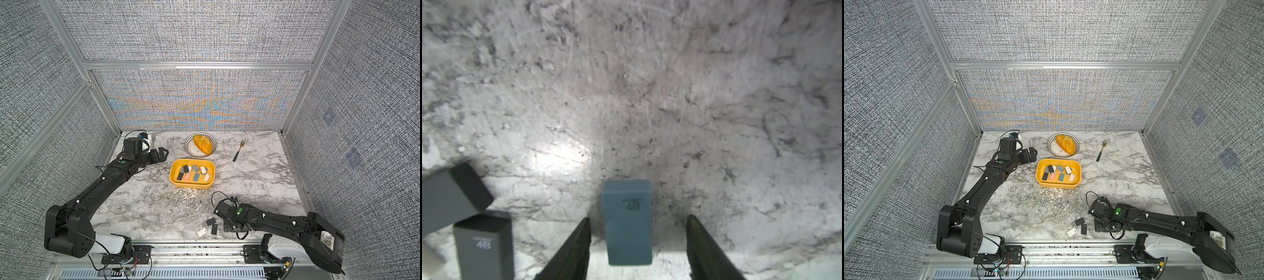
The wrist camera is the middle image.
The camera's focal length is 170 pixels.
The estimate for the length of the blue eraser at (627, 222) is 5 centimeters.
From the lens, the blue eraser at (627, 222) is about 8 centimeters away.
